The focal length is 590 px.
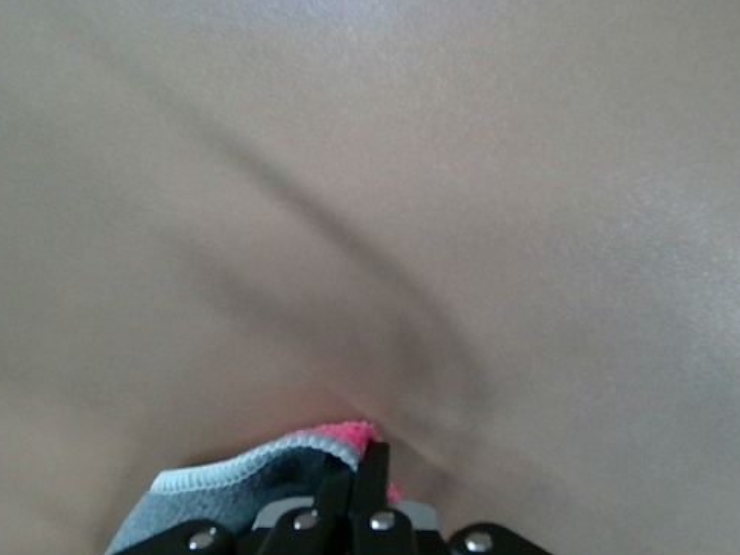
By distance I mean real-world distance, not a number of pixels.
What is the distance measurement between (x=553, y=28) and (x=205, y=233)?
101mm

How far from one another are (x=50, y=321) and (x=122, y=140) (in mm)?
54

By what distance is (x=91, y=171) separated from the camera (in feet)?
0.50

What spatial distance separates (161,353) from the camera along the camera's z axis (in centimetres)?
16.5

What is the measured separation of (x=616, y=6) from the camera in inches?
5.31

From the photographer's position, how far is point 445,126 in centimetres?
14.5

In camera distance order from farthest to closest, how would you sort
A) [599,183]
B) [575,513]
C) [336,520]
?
1. [575,513]
2. [599,183]
3. [336,520]

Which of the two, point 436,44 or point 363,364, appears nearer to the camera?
point 436,44

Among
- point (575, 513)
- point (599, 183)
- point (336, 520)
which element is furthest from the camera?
point (575, 513)

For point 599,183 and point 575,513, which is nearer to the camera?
point 599,183

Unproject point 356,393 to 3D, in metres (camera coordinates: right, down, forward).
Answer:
(-0.004, 0.032, 0.164)

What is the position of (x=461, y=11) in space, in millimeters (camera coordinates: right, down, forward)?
(22, -64, 138)

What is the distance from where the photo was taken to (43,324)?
165 mm

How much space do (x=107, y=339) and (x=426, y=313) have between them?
8.8cm

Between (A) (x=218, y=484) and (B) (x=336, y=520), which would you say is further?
(A) (x=218, y=484)

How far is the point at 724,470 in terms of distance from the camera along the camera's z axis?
0.532 ft

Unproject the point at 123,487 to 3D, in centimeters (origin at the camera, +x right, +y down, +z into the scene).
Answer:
(-7.1, 6.1, 17.6)

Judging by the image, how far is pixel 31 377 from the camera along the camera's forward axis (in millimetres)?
169

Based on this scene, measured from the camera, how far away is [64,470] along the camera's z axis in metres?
0.17

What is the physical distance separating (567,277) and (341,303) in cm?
6.0

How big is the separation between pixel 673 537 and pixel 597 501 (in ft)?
0.09

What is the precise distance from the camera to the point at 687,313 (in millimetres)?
152

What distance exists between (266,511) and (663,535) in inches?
4.55
